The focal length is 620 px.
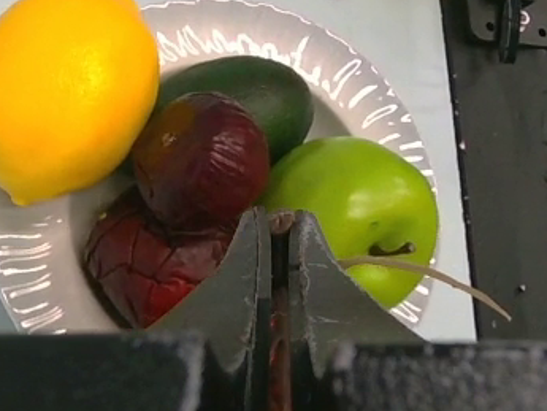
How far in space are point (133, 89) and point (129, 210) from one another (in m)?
0.046

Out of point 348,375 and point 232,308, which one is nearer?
point 348,375

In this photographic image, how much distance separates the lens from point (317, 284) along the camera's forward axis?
0.101 metres

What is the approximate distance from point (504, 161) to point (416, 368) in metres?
0.367

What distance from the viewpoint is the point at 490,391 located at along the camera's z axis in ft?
0.111

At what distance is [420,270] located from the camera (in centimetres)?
25.1

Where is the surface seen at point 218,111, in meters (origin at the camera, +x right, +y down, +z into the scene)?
(-0.020, -0.034, 0.221)

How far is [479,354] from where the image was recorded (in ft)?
0.115

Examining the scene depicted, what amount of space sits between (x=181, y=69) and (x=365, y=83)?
9.6 centimetres

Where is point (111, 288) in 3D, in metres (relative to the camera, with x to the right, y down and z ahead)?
(-0.063, 0.032, 0.247)

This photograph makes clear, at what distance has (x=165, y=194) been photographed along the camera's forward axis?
0.227 meters

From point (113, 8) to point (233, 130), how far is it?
0.210 feet

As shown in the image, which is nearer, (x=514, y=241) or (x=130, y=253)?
(x=130, y=253)

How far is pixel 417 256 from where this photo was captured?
0.841 ft

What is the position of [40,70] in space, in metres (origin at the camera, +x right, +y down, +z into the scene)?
(-0.081, -0.047, 0.213)

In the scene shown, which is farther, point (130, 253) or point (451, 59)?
point (451, 59)

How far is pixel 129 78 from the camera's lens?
22.5cm

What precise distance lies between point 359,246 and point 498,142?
0.574 ft

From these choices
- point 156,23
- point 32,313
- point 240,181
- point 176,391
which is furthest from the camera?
point 156,23

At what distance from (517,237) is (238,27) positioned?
0.671 feet

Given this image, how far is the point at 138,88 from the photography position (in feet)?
0.748

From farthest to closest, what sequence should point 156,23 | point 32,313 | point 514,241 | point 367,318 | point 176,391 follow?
1. point 514,241
2. point 156,23
3. point 32,313
4. point 367,318
5. point 176,391

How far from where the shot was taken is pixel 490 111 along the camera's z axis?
379 millimetres
